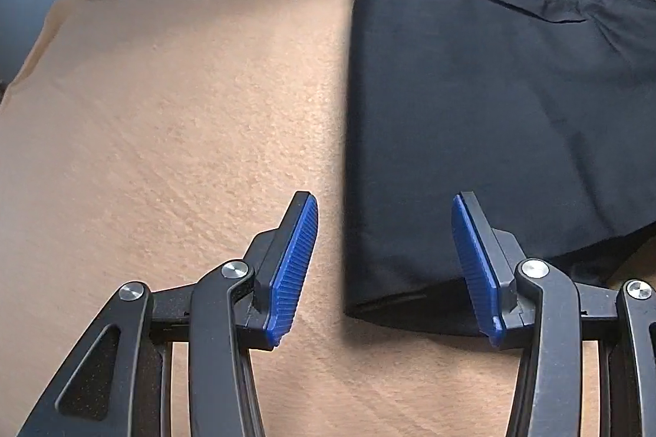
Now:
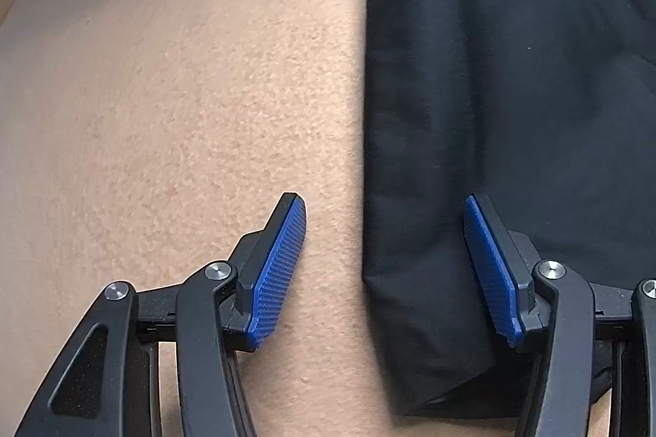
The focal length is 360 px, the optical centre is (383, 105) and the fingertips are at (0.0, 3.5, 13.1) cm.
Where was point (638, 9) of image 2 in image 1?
[601, 49]
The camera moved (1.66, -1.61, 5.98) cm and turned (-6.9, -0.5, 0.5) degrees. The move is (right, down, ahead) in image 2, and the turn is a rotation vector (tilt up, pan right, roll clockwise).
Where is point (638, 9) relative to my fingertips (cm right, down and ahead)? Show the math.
In image 1: (601, 49)
Lens distortion: too large to triangulate
Depth: about 18.0 cm
Right of the camera: about 16.0 cm
Down from the camera: about -6.1 cm
From the fingertips = (right, down, depth) - fingertips = (16.0, -6.1, 18.0) - (0.0, 3.5, 13.1) = (16.0, -9.6, 4.9) cm
Would closing now pinch that exact spot? no
